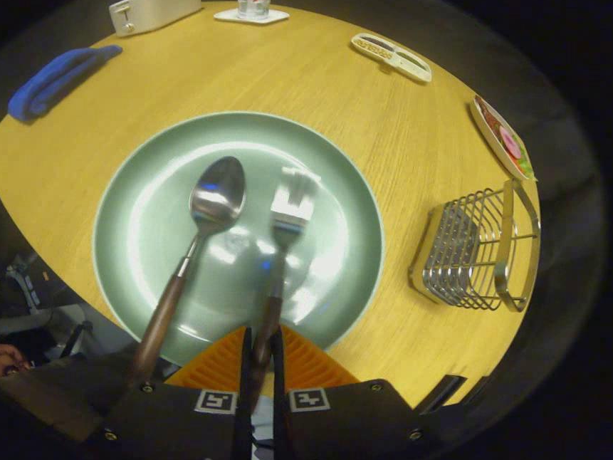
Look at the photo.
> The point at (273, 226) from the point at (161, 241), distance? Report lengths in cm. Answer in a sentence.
Taking depth into account, the point at (273, 226) and the point at (161, 241) are 8.5 cm apart.
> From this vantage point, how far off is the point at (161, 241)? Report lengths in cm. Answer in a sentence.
The distance between the camera and the point at (161, 241) comes out to 14.4 cm.
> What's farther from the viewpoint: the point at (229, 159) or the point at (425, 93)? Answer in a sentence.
Comparing how far the point at (229, 159) and the point at (425, 93) are from the camera, the farther is the point at (425, 93).
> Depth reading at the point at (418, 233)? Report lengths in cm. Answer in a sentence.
Judging by eye, the point at (418, 233) is 20.9 cm from the camera.
